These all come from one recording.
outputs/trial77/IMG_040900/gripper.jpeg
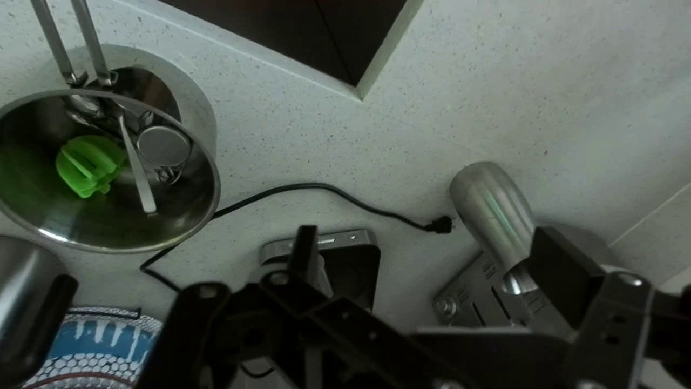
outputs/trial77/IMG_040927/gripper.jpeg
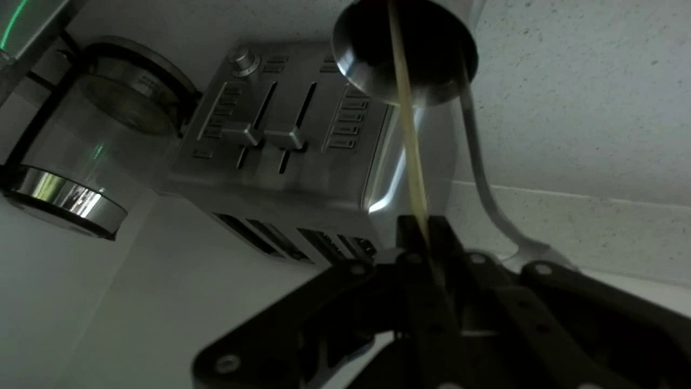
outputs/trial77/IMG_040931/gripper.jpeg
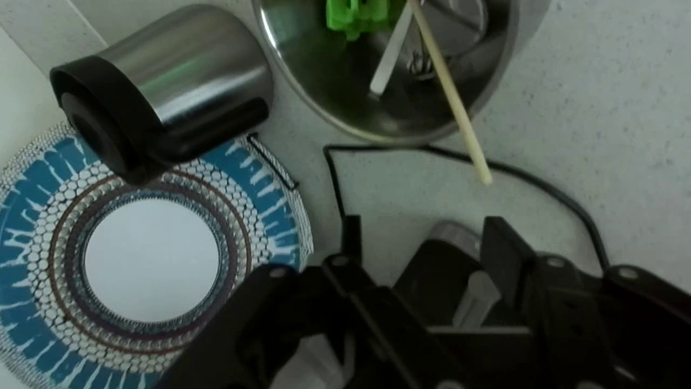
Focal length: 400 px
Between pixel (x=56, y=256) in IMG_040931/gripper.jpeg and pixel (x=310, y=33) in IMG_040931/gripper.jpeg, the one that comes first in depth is pixel (x=310, y=33) in IMG_040931/gripper.jpeg.
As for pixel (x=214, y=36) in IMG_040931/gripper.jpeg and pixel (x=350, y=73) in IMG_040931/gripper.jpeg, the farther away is pixel (x=214, y=36) in IMG_040931/gripper.jpeg.
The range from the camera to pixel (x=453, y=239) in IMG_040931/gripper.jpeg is 0.40 m.
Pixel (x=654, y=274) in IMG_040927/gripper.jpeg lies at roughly 0.48 m from the camera.
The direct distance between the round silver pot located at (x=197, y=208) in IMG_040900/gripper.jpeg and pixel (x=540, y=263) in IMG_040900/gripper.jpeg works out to 0.32 m.
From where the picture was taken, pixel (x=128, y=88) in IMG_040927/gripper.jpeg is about 0.54 m away.
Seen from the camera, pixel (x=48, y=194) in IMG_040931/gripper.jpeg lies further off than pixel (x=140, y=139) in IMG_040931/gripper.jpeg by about 0.16 m.
